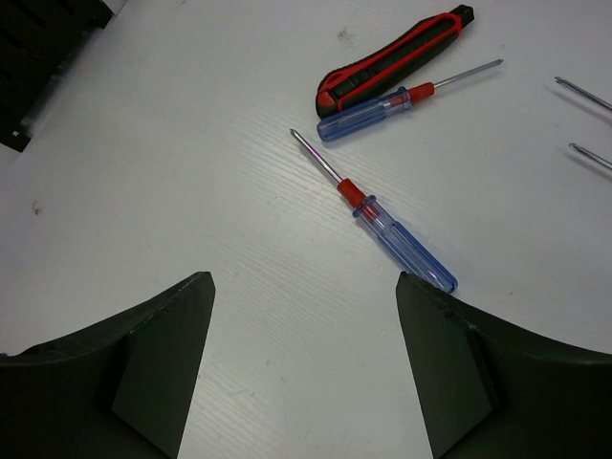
Give me the direct distance from the surface at (412, 125) to the surface at (532, 269).

14.7 centimetres

Compared with the surface at (288, 409), is the surface at (66, 377) farther from the camera? Return a boolean.

false

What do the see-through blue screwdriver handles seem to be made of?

Clear plastic

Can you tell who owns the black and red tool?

No, the photo can't show that.

depth from camera for the surface at (403, 18)

34.9 centimetres

What's the depth to the red collar near (373, 216)?

29.1 centimetres

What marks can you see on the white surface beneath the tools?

It has a few small, dark smudges or scuffs on it.

